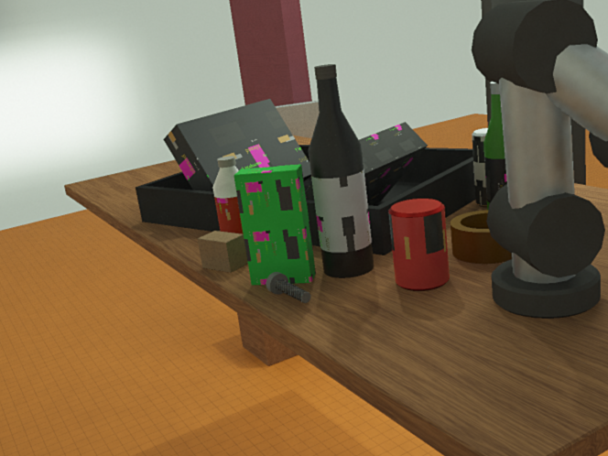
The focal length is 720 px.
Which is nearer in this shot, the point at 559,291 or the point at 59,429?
the point at 559,291

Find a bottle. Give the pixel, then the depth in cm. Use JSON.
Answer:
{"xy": [339, 185], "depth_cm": 100.0}

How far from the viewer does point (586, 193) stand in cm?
128.1

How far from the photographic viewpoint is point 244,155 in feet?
4.793

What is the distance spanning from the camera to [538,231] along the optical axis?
807 millimetres

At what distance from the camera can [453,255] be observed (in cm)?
107.0

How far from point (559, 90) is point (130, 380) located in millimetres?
2312

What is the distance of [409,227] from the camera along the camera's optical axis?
0.933 metres

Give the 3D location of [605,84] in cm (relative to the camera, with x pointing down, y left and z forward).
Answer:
(-14.7, -30.9, 73.7)

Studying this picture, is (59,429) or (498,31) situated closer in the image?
(498,31)

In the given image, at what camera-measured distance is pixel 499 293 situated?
871mm

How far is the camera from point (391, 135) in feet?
4.114

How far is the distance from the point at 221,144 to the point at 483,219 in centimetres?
57.7

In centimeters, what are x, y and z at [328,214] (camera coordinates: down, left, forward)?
(-1.9, -3.4, 101.8)

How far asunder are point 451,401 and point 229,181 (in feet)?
2.065

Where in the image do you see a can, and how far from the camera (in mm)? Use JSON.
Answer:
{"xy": [419, 244], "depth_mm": 937}

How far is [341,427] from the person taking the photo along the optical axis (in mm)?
2265

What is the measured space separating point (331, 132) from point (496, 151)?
29.9 centimetres

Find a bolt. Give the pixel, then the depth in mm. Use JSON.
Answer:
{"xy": [282, 286], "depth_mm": 989}

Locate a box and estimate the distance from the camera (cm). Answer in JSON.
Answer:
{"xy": [222, 251], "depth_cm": 112.0}
